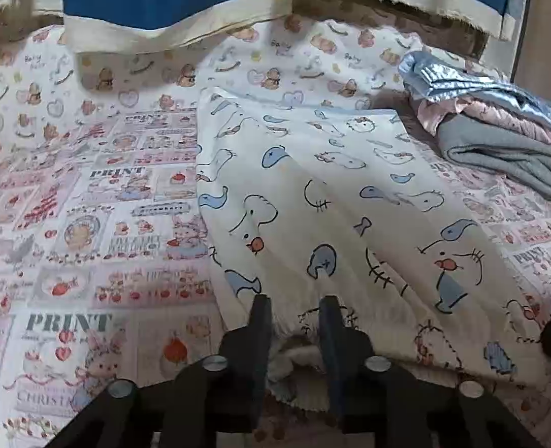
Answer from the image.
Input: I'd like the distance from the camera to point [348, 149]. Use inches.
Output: Point [348, 149] sits about 12.0 in away.
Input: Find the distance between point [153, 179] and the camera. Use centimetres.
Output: Depth: 24.9 cm.
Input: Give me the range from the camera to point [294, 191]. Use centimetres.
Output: Roughly 20.6 cm.
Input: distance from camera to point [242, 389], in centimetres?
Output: Somewhere near 7.1 cm.
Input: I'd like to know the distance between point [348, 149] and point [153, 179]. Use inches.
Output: It comes to 7.5 in.
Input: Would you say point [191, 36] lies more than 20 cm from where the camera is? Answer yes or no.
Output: yes
